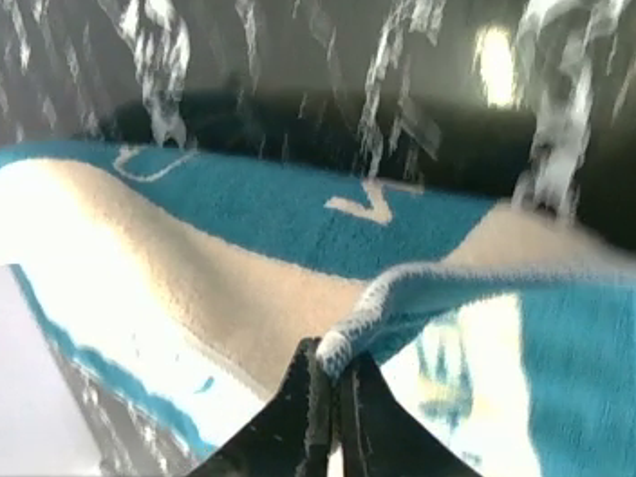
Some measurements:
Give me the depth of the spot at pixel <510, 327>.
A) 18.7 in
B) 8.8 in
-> B
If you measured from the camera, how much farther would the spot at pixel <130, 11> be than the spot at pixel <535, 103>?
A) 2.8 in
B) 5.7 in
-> B
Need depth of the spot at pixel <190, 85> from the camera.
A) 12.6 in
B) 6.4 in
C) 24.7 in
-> A
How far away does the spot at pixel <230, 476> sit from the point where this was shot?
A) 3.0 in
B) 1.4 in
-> A
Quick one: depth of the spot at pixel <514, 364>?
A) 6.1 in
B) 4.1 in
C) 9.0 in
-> C
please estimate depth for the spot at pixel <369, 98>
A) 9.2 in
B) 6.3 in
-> A
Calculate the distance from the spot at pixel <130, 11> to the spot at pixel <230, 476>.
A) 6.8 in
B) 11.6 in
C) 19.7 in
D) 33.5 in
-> B
